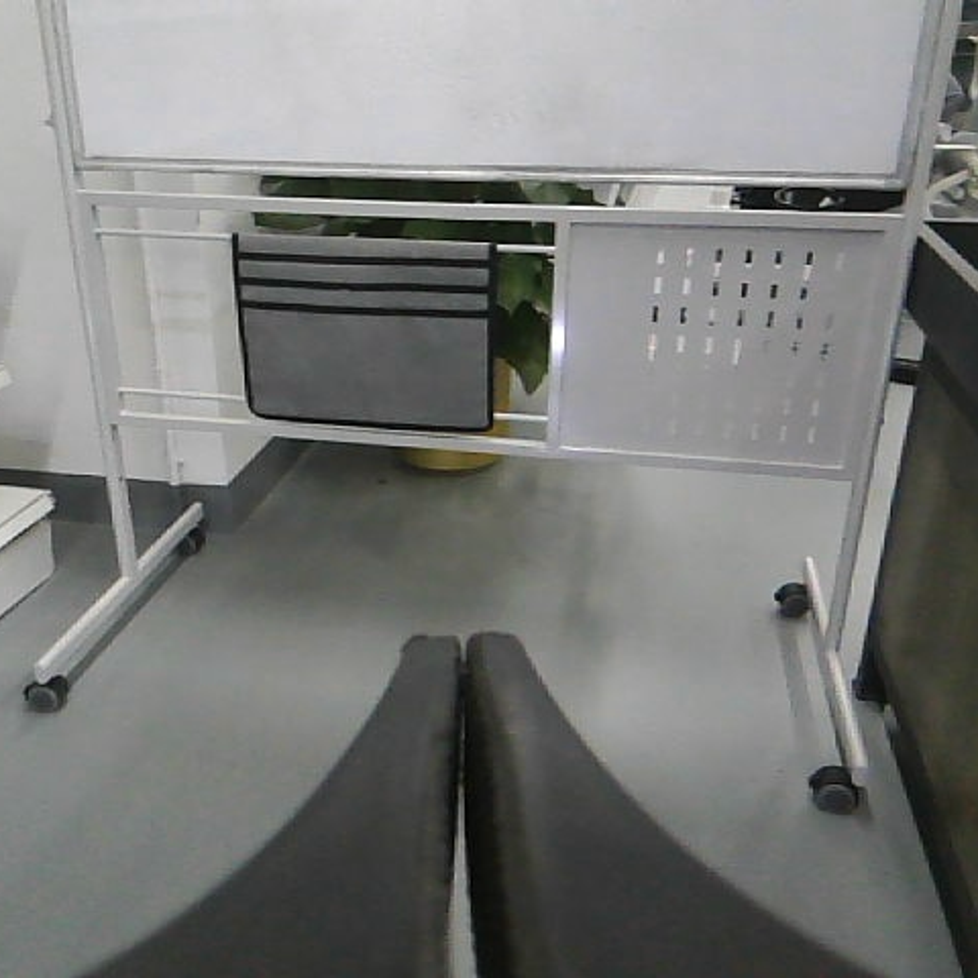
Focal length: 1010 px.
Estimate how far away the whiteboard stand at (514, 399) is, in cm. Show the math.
Physical span ≈ 119.6 cm
Opposite edges: (97, 393), (883, 405)
Span in the image = sqrt((883 - 97)^2 + (405 - 393)^2) = 786 px
Distance from the camera = focal length * physical span / span in the image = 1010 * 119.6 / 786 = 153.7 cm
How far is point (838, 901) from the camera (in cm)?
124.9
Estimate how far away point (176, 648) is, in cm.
175.9
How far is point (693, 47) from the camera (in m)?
1.276
